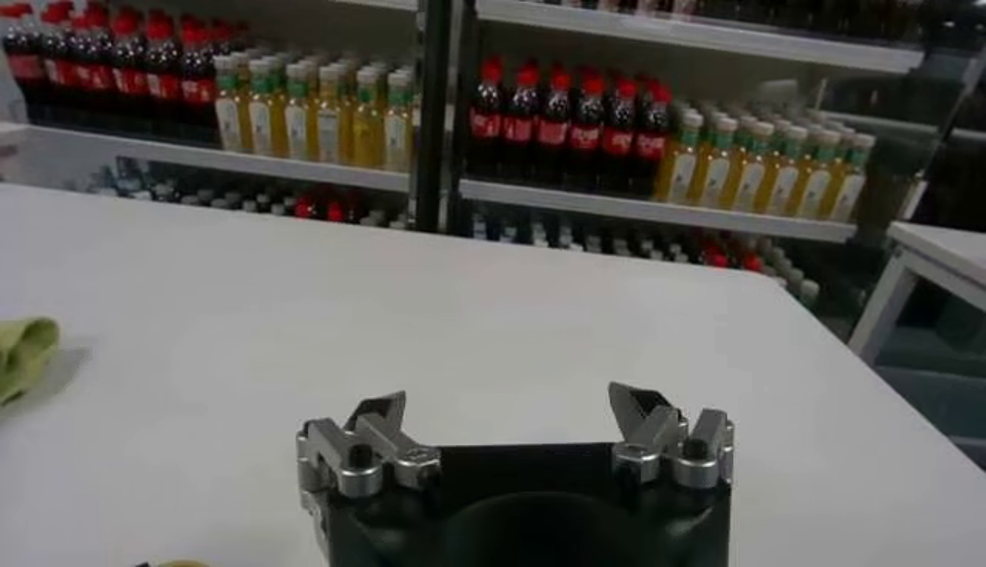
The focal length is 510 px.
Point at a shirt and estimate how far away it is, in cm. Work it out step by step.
Location: (20, 355)
Opposite edges: (30, 318), (30, 389)
Size in the image = 389 - 318 = 71 px
Actual size ≈ 4.8 cm
Depth = focal length · actual size / size in the image = 510 · 4.8 / 71 = 34.5 cm
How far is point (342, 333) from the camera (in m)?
0.421
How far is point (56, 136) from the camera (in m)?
1.067
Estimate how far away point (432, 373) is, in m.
0.387
